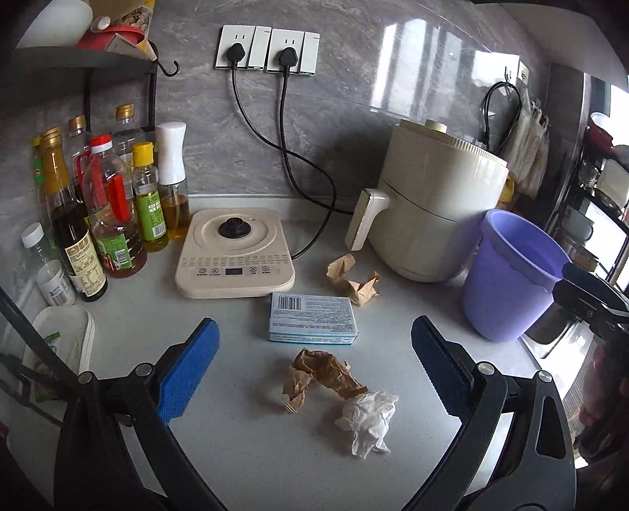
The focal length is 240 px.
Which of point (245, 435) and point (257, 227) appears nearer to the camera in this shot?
point (245, 435)

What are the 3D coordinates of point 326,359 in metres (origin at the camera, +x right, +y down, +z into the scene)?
(0.013, 0.110, 0.230)

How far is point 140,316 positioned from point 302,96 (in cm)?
44.5

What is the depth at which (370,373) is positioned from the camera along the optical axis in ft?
0.836

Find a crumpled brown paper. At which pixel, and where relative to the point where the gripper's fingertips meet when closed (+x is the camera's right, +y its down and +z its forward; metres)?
(321, 376), offset (0.008, 0.092, 0.093)

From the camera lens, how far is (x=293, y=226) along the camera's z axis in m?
0.495

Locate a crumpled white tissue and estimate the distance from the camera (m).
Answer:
(368, 418), 0.187 m

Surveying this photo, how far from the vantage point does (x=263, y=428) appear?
18.5 cm

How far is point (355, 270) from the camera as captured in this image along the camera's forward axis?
0.410 meters

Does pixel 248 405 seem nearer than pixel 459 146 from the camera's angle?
Yes

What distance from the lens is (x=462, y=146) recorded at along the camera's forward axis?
0.267m

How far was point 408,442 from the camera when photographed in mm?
182

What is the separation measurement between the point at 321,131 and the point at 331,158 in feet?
0.210

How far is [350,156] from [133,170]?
1.347 feet

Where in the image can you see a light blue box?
(312, 318)

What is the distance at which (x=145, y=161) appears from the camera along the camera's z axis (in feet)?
0.917

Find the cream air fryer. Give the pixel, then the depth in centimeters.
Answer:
(436, 204), 31.9 centimeters

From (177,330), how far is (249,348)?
0.095 metres

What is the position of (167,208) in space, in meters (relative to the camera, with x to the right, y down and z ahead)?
(-0.256, -0.076, 0.362)

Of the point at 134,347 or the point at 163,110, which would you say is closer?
the point at 134,347

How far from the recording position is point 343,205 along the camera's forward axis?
0.533m

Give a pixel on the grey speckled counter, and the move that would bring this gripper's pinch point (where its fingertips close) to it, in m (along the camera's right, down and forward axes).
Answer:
(243, 441), offset (-0.066, 0.144, 0.039)
